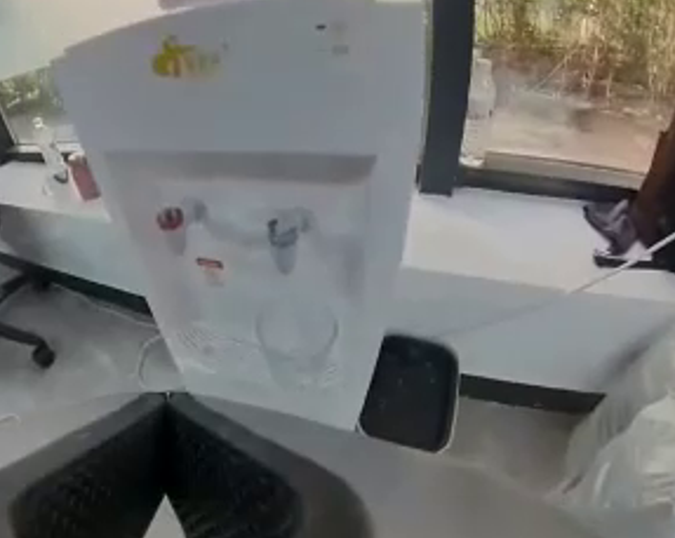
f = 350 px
Give the depth of the surface at x=365, y=10 relative to the camera.
=> 7.1 in
Give the depth of the surface at x=252, y=236 relative to the camera.
=> 14.0 in
Give the depth of the surface at x=161, y=339 relative to the camera.
=> 38.1 in
Give the depth of the surface at x=278, y=301 relative to the camera.
=> 16.3 in
Give the depth of the surface at x=302, y=285 relative to the camera.
=> 15.2 in
Give the depth of the surface at x=386, y=346 relative to the camera.
=> 33.1 in
Depth of the surface at x=118, y=64 from the viewer?
=> 8.1 in
